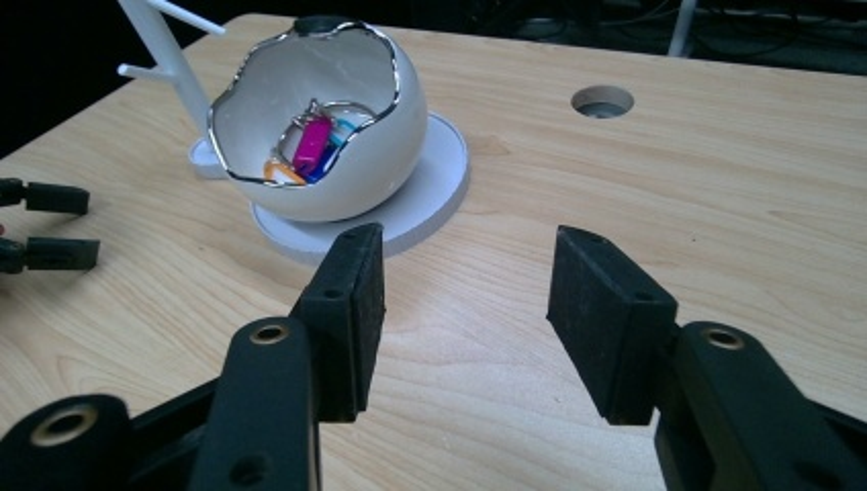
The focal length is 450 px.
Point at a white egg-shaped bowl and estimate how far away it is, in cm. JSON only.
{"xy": [332, 62], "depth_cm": 31.2}
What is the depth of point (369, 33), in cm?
26.6
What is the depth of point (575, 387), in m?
0.220
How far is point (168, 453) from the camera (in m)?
0.062
